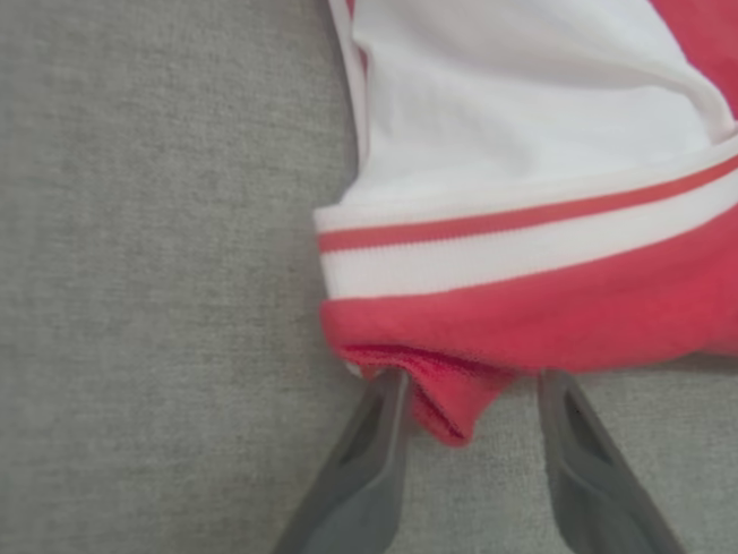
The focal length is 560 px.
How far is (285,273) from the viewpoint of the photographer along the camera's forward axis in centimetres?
12.8

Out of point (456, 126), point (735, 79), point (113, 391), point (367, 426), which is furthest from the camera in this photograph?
point (735, 79)

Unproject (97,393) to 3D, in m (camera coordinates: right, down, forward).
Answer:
(-0.048, 0.021, 0.111)

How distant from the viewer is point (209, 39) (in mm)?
147

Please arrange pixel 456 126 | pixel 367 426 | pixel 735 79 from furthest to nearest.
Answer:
pixel 735 79 > pixel 456 126 > pixel 367 426

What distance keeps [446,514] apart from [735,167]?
4.41 inches

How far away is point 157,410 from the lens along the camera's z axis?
0.369 ft

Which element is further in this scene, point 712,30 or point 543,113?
point 712,30

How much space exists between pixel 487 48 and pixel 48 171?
10.0cm

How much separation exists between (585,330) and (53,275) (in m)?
0.105

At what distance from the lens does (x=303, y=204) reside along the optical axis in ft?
0.446

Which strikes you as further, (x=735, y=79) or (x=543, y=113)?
(x=735, y=79)

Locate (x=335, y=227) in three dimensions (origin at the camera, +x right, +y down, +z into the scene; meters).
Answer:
(-0.006, -0.009, 0.110)

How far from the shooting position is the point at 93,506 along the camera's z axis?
10.5cm

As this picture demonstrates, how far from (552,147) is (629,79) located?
0.110 ft

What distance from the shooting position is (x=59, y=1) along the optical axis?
139 mm

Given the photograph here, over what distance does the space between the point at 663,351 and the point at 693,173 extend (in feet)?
0.141

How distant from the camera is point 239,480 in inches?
4.41

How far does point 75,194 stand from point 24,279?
19 mm

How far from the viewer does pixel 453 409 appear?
0.111 m

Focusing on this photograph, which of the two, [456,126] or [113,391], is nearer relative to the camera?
[113,391]

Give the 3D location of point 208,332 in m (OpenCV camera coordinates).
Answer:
(-0.031, 0.011, 0.120)

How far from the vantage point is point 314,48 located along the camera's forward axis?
0.509 feet
